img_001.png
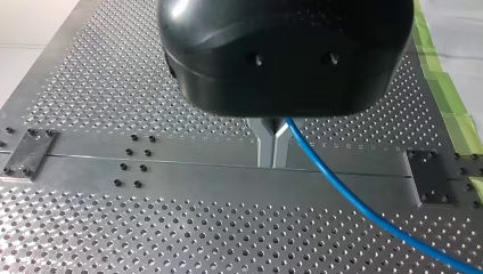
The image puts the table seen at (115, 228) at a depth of 0.476 m.
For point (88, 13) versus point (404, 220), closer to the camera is point (404, 220).
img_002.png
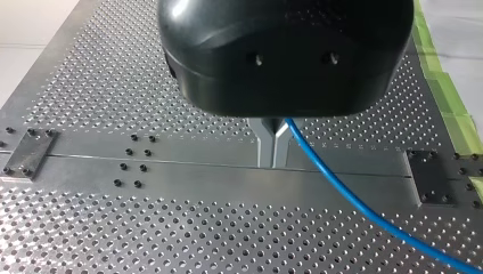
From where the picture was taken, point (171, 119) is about 0.607 m away.
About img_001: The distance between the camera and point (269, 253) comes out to 0.455 m.
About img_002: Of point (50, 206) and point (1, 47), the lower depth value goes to point (50, 206).
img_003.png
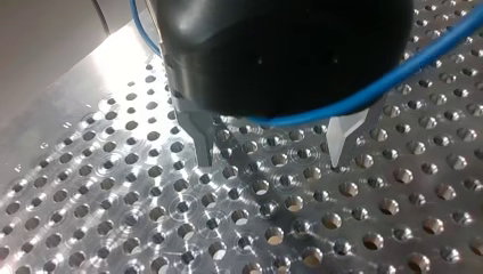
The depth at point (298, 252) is 0.161 m.
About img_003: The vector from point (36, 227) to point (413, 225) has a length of 0.196 m.
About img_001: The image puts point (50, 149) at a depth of 0.559 m.
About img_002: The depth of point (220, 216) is 0.488 m.
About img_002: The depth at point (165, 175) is 0.531 m.
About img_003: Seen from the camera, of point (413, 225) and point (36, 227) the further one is point (36, 227).
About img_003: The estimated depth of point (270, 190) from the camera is 0.183 m.
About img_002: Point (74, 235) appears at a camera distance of 0.470 m.
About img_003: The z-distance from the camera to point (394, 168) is 0.180 m.
